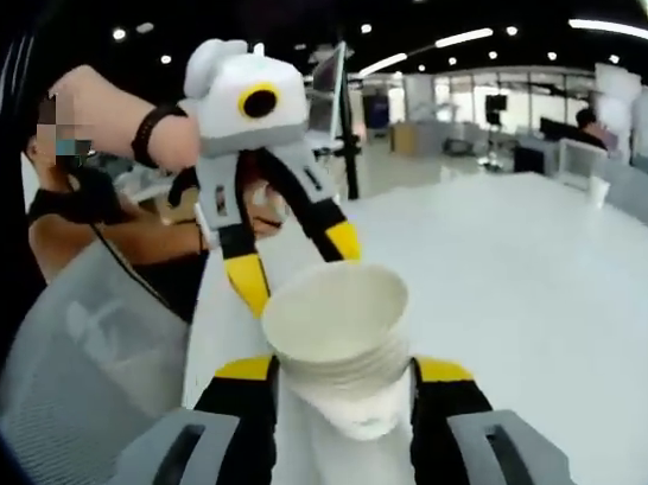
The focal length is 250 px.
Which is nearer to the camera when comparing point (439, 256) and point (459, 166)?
point (439, 256)

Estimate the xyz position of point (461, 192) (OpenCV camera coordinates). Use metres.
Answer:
(0.376, -0.140, 0.613)

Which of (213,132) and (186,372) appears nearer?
(213,132)

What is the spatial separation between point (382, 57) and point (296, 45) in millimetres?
1959

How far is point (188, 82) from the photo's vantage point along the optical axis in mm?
128

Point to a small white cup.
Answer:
(597,191)

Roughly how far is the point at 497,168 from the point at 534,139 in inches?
38.39

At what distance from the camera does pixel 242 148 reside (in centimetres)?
17.0

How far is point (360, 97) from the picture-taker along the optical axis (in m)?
4.978

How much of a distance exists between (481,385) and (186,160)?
33.1 centimetres

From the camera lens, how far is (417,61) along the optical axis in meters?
4.351

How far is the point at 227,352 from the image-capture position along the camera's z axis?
25.0cm

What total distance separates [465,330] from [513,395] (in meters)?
0.094

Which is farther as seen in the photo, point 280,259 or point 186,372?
point 280,259

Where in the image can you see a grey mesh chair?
(80, 350)

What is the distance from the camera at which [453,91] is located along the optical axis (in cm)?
426.3

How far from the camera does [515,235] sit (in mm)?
377

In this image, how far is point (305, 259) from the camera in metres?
0.410

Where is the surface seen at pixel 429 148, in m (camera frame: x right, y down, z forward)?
(2.173, -1.989, 4.706)
